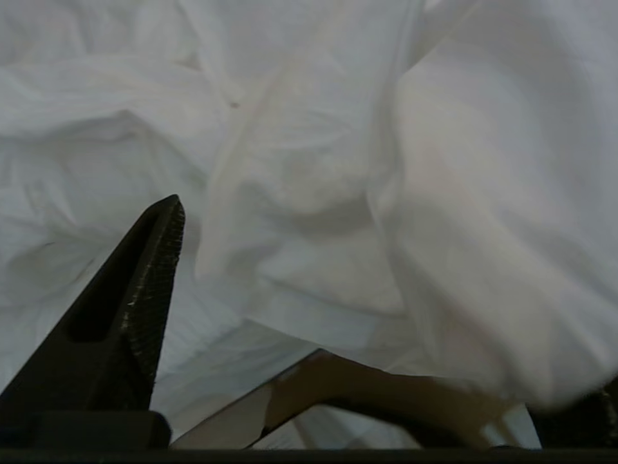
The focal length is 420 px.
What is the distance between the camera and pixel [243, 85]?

39.8 centimetres.

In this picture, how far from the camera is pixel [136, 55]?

46.2 centimetres.

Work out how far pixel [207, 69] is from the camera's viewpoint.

42.7 centimetres.

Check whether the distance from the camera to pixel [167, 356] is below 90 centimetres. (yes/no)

Yes.

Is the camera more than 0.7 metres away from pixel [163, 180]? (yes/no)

No.

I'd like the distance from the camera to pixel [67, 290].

56.1 centimetres.

